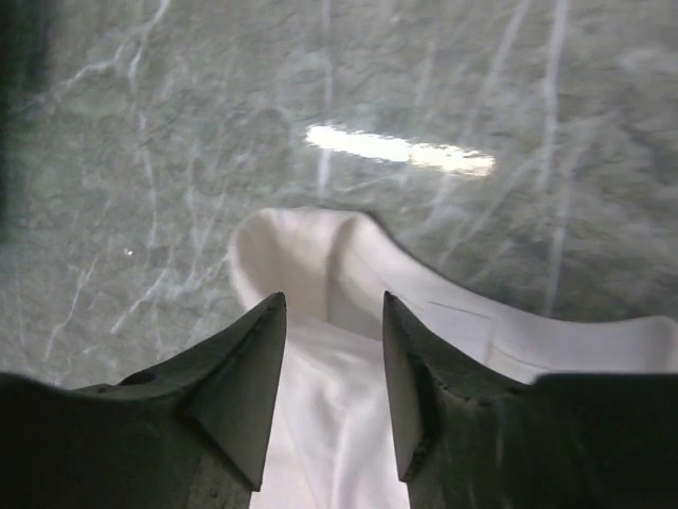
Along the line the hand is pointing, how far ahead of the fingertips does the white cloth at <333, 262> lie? 44 millimeters.
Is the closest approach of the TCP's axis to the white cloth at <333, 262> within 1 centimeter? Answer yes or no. No.
